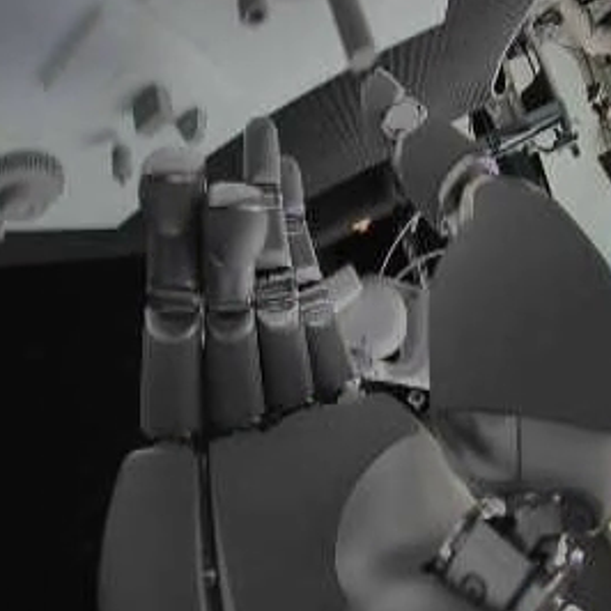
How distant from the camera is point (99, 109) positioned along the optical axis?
14.4cm

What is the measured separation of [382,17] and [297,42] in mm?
64

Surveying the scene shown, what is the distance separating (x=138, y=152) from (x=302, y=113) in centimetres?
15.1

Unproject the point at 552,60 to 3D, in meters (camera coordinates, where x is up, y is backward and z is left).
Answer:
(1.681, -1.771, -2.181)

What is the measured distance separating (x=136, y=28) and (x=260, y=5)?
0.199 feet

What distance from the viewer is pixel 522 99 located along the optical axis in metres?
0.994

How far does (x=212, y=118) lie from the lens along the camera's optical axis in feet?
0.681

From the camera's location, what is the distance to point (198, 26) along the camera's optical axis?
11.9cm

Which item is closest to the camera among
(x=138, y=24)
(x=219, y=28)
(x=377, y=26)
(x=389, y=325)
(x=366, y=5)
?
(x=138, y=24)

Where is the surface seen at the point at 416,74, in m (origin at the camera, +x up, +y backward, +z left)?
(0.198, -0.277, -0.117)

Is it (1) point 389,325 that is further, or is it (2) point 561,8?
(2) point 561,8

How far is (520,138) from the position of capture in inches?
32.02

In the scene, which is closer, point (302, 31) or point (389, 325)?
point (302, 31)

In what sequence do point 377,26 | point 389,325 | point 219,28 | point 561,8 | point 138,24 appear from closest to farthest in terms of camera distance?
1. point 138,24
2. point 219,28
3. point 377,26
4. point 389,325
5. point 561,8

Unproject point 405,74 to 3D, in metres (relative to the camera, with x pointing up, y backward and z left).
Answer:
(0.190, -0.268, -0.100)

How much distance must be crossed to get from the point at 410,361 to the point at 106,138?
381mm

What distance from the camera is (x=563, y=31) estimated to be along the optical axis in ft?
4.867

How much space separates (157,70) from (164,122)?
0.023m

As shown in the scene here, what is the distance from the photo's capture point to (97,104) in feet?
0.458

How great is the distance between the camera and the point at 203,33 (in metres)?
0.125

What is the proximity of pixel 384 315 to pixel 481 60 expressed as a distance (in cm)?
29.1

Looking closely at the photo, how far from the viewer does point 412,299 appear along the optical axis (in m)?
0.406

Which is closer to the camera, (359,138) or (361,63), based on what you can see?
(361,63)
